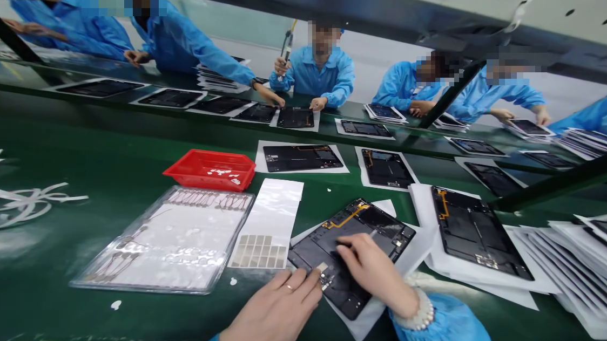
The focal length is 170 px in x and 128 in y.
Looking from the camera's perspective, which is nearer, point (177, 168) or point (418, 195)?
point (177, 168)

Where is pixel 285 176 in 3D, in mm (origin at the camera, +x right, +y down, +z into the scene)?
(-48, 22, 471)

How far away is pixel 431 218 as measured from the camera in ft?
1.16

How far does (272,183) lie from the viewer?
407 mm

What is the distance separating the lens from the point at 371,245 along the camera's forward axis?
255 millimetres

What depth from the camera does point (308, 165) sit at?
52.7 cm

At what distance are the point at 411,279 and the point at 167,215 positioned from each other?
473 mm

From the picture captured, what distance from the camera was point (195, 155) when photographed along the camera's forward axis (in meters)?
0.41

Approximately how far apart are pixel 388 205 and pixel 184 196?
451 mm

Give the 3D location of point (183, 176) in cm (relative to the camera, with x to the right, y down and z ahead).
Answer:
(-23.8, 1.8, 36.2)

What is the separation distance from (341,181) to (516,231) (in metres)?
0.43

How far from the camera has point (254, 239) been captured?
0.31 m

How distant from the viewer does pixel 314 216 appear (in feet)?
1.21

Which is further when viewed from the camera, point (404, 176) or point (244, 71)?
point (244, 71)

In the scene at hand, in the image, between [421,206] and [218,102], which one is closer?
[421,206]

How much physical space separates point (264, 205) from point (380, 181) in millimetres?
354

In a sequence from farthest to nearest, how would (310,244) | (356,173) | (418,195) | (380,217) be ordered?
(356,173) → (418,195) → (380,217) → (310,244)

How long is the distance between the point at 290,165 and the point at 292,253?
31.2 cm

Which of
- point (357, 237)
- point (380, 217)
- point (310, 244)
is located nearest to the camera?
point (357, 237)

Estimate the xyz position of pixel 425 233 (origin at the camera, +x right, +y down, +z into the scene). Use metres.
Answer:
(0.261, 0.179, 0.328)

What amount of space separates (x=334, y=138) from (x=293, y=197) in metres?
0.46

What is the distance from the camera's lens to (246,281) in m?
0.27

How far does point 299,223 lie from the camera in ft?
1.15
